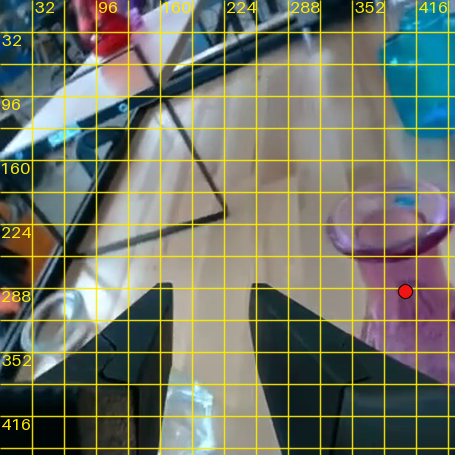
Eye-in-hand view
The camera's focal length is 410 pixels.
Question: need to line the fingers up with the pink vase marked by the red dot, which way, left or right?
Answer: right

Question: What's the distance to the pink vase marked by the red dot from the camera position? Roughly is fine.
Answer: 12 centimetres

